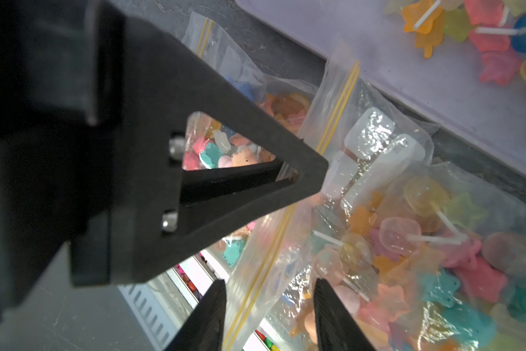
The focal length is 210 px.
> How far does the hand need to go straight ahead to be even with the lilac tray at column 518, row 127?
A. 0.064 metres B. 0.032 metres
A. 0.064 metres
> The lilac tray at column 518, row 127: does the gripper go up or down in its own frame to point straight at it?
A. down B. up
B. up
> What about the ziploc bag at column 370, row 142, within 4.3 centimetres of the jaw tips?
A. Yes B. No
B. No
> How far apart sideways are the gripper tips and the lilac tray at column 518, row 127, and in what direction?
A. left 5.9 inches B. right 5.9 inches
B. right 5.9 inches
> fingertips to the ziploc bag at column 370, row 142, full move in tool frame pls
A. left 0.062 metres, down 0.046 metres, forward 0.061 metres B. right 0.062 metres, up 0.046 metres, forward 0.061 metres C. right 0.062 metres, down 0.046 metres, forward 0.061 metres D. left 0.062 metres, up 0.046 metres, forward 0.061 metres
B. right 0.062 metres, up 0.046 metres, forward 0.061 metres
